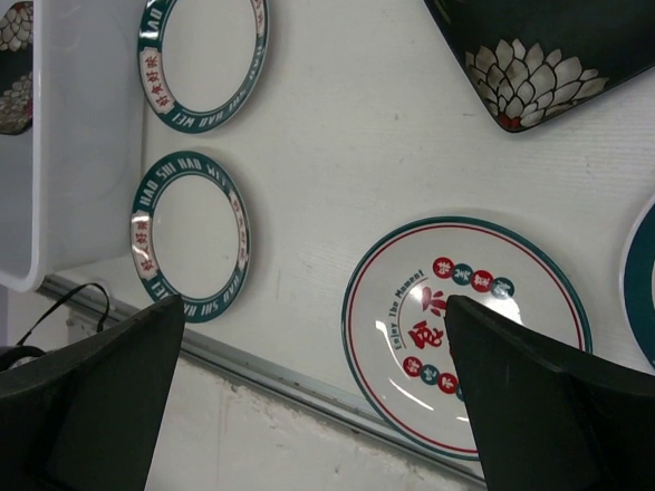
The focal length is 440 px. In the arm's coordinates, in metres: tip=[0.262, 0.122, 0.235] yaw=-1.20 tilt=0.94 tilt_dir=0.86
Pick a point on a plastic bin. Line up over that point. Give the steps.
Plastic bin: pixel (42, 195)
Spot straight below the gripper: (474, 253)
Gap right in the image ≈ -0.392 m
Gap up in the image ≈ 0.054 m
Image right, in the arm's axes = (cos(yaw), sin(yaw)) = (cos(-1.20), sin(-1.20)) = (0.362, -0.932)
Image up, in the arm's axes = (-sin(yaw), cos(yaw)) = (0.932, 0.362)
Move = gap right × image right + gap up × image up = -0.392 × (0.362, -0.932) + 0.054 × (0.932, 0.362) = (-0.092, 0.385) m
Target = tip + move = (0.262, 0.122) + (-0.092, 0.385) = (0.170, 0.507) m
Length of the move = √((-0.092)² + 0.385²) = 0.396 m
Already lined up (within 0.02 m)? 0.396 ≥ 0.02, so no
